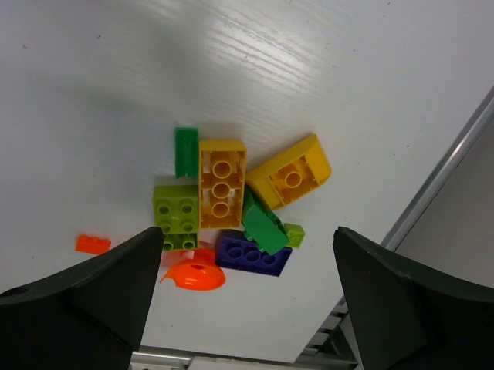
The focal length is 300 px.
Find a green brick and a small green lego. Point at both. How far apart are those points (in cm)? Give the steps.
Green brick: pixel (296, 233), depth ≈ 25.3 cm
Small green lego: pixel (186, 135), depth ≈ 20.7 cm
Offset across the image ≈ 10.9 cm
Depth offset = 25.3 − 20.7 = 4.6 cm
Total distance = √(offset across the image² + depth offset²) = √(10.9² + 4.6²) = 11.8 cm
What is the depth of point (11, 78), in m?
0.18
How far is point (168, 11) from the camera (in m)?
0.18
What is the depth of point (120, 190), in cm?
22.2
